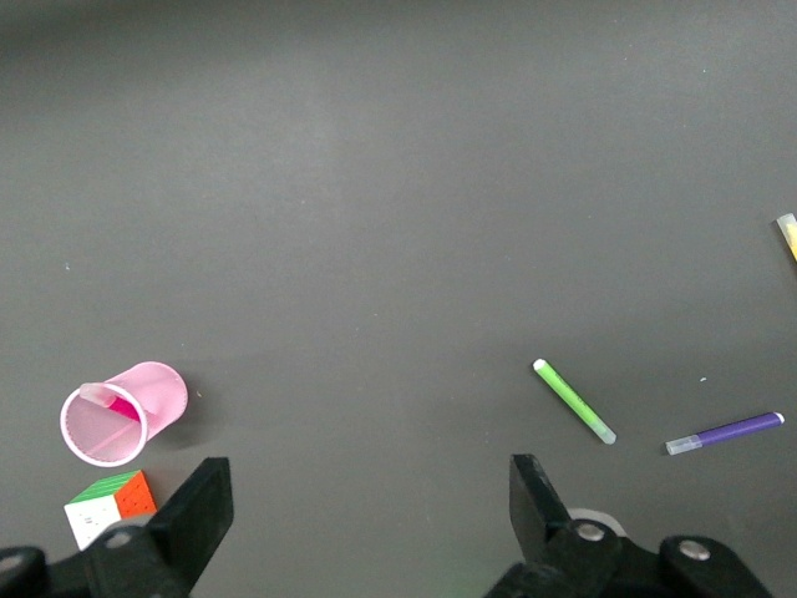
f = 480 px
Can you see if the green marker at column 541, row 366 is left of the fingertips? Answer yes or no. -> no
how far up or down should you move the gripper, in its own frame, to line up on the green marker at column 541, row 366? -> 42 mm down
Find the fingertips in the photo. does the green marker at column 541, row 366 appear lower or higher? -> higher
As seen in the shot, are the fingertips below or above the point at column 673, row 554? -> above
